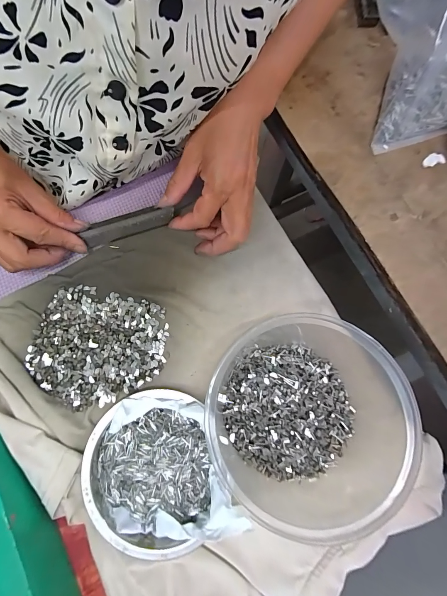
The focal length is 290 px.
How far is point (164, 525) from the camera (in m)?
0.22
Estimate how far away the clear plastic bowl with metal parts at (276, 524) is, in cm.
22.2
